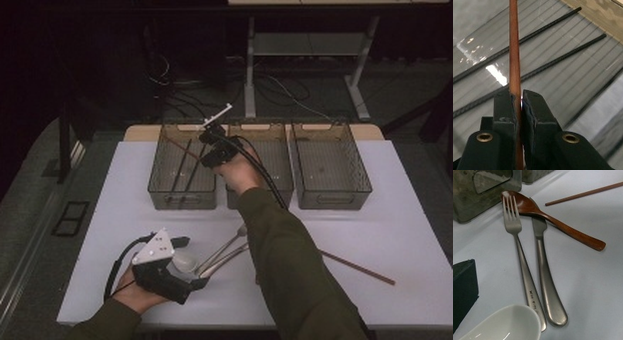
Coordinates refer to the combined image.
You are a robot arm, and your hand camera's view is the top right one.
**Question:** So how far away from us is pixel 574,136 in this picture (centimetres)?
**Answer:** Estimated at 7.5 centimetres.

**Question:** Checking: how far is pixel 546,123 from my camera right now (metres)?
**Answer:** Maybe 0.076 metres.

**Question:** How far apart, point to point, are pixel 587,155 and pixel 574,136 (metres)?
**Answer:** My estimate is 0.010 metres.

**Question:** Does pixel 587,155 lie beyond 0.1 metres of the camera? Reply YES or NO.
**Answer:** NO

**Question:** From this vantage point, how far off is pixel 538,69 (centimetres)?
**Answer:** Estimated at 22.2 centimetres.

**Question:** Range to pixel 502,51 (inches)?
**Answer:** It's 8.9 inches away.

